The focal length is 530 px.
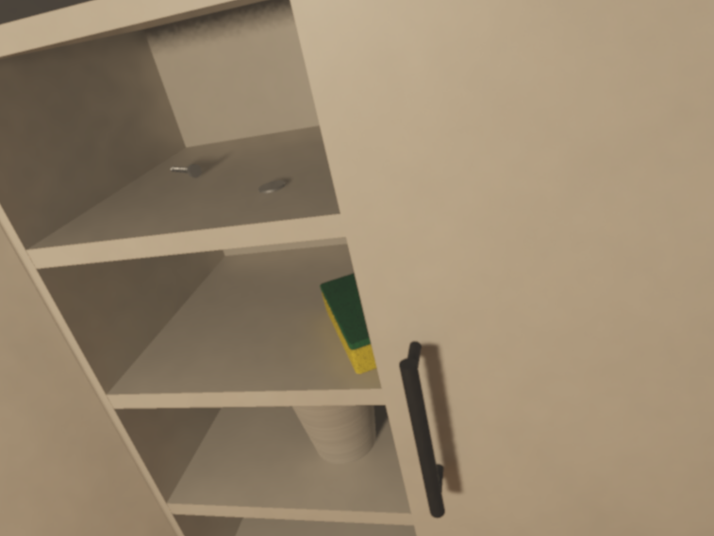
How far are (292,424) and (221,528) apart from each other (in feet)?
0.512

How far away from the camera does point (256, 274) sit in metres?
0.601

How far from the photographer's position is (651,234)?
0.910 ft

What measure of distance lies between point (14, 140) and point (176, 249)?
15.2 cm

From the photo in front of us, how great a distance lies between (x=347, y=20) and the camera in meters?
0.255

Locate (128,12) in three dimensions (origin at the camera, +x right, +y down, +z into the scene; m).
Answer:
(-0.124, -0.138, 0.288)

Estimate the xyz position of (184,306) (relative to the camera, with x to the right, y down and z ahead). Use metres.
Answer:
(-0.185, 0.041, 0.567)

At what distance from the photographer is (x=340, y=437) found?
49.0 centimetres

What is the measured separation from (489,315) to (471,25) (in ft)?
0.533

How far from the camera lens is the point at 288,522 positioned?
634 mm

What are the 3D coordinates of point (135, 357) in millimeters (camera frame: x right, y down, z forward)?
(-205, 83, 491)

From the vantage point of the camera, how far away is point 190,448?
560 mm

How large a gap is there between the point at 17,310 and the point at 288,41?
0.340 m

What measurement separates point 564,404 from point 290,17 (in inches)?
16.53

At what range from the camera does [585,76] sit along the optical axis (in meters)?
0.247

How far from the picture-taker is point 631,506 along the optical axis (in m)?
0.377

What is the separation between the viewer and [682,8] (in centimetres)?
22.7
